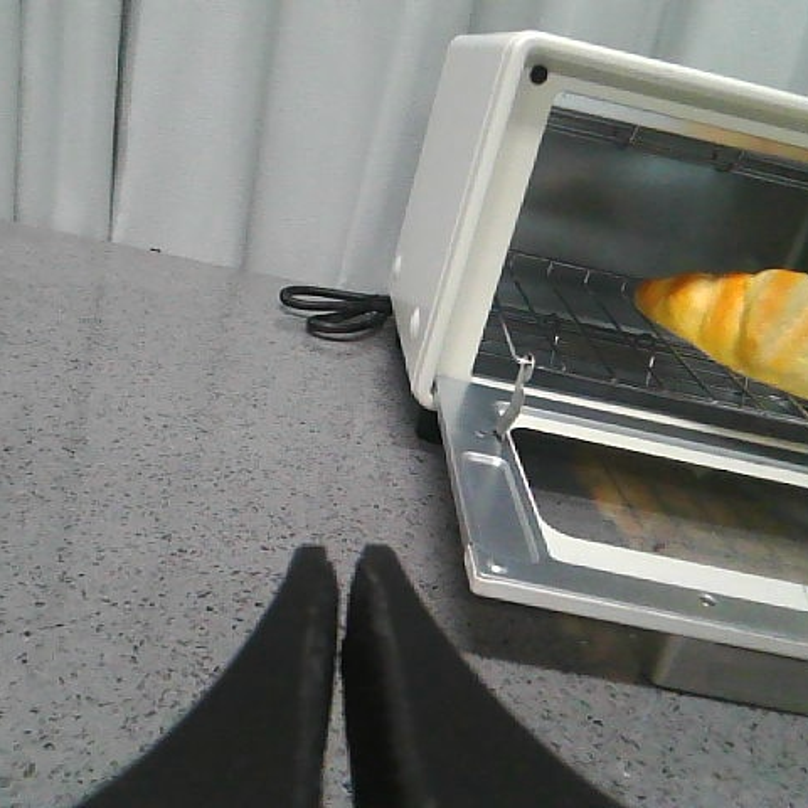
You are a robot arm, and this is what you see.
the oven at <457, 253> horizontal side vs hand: right
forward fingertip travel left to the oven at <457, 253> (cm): 29
